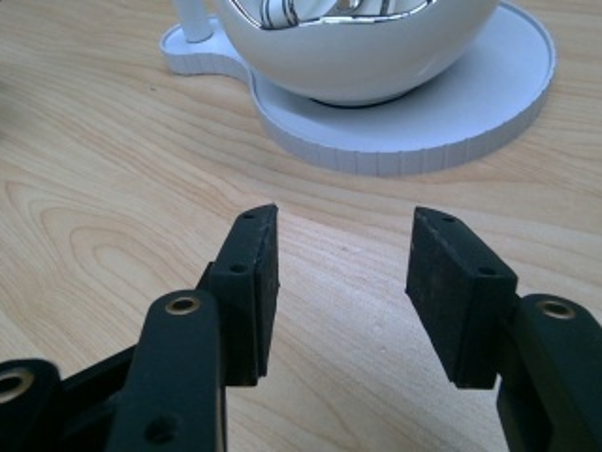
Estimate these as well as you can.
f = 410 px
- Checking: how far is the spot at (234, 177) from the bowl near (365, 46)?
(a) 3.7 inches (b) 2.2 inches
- (a)
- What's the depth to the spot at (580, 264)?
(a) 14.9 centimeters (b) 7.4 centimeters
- (a)
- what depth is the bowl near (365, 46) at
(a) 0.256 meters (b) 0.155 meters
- (b)
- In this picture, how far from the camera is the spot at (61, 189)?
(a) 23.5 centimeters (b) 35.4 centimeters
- (a)
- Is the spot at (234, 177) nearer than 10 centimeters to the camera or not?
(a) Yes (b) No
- (b)
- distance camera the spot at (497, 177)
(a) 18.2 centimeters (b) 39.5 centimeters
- (a)
